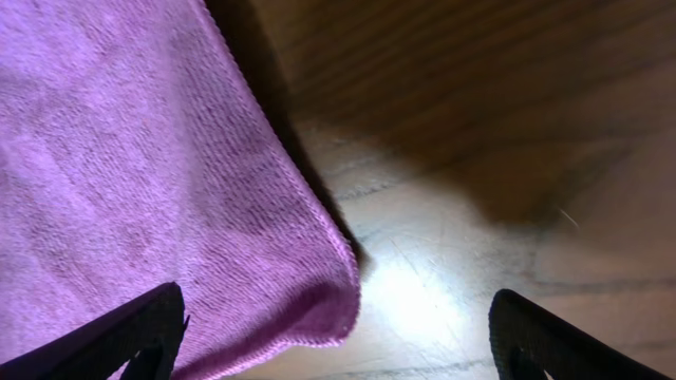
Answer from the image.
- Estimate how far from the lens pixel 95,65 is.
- Roughly 13.3 cm from the viewpoint.
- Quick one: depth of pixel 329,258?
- It's roughly 12.7 cm from the lens.
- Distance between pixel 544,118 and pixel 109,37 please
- Best guess: 15.5 cm.
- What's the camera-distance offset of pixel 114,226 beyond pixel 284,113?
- Around 3.1 cm, I think.
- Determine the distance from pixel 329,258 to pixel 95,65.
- Approximately 11.8 cm.
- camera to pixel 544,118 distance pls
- It's roughly 10.3 cm from the lens.
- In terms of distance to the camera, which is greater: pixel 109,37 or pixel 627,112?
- Pixel 109,37 is more distant.
